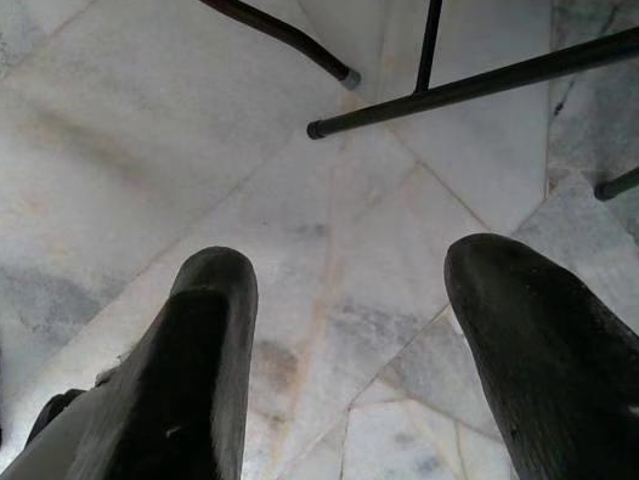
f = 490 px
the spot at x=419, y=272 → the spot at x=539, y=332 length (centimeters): 62
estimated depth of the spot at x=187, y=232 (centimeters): 65
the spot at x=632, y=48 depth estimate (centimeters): 38
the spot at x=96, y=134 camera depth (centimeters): 64
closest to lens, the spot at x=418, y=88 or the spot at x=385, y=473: spot at x=418, y=88
